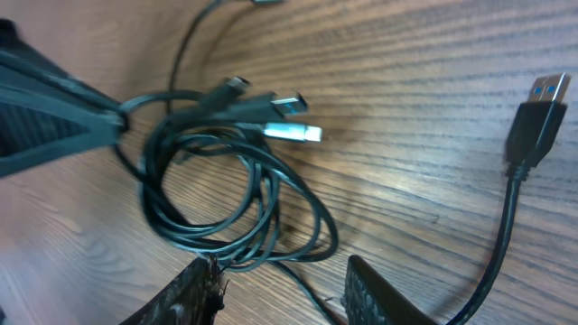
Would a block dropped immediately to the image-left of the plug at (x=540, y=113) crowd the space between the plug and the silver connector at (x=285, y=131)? Yes
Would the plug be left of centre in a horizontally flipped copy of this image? Yes
